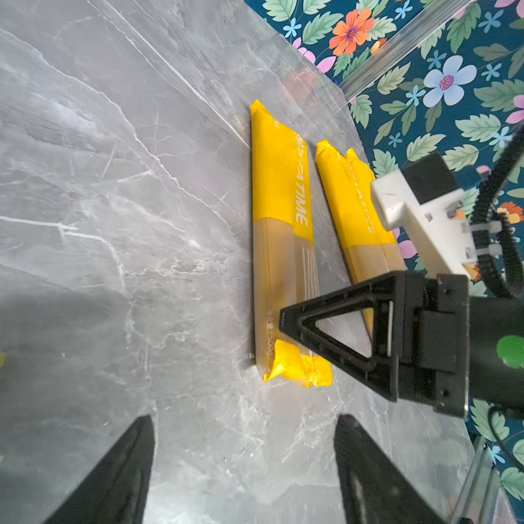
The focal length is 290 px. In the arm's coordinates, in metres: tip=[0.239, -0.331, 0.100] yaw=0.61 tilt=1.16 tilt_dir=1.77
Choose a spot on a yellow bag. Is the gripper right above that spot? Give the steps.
Yellow bag: at (286, 284)
Spot straight below the gripper: (128, 441)
Gap right in the picture ≈ 0.102 m
Gap up in the picture ≈ 0.108 m
Picture right, in the arm's axes = (cos(yaw), sin(yaw)) = (cos(0.61), sin(0.61)) = (0.820, 0.573)
Picture up, in the arm's axes = (-sin(yaw), cos(yaw)) = (-0.573, 0.820)
Move = gap right × picture right + gap up × picture up = 0.102 × (0.820, 0.573) + 0.108 × (-0.573, 0.820) = (0.022, 0.147) m
Goal = tip + move = (0.239, -0.331) + (0.022, 0.147) = (0.261, -0.184) m
Distance to move = √(0.022² + 0.147²) = 0.149 m
Lined up (within 0.02 m)? 0.149 ≥ 0.02, so no
